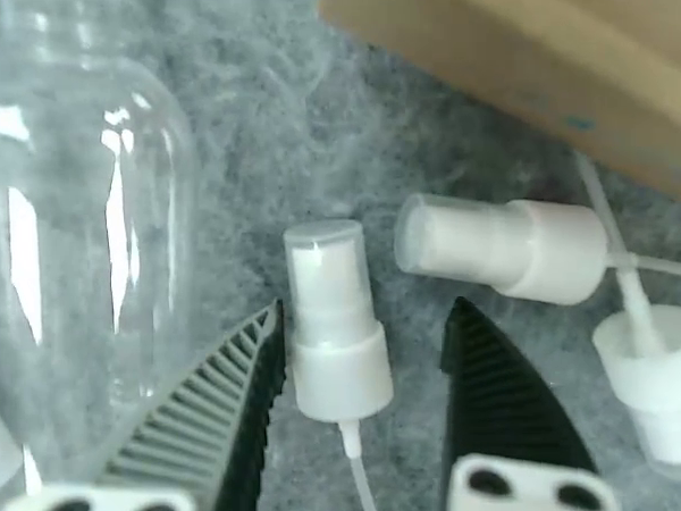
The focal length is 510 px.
Measured from the camera, the spot at [40, 432] sits behind the spot at [238, 341] by 22 mm.
The Euclidean distance from the spot at [40, 432] to the spot at [103, 16] measures 98 mm.
The scene depth at the spot at [447, 311] is 121 mm.
The spot at [187, 446] has a depth from the camera of 85 mm.
The distance from the camera to the spot at [42, 336] is 118 mm.
The spot at [187, 446] lies at a distance from the spot at [238, 341] of about 25 mm.
From where the picture was taken, the spot at [103, 16] is about 100 mm away.
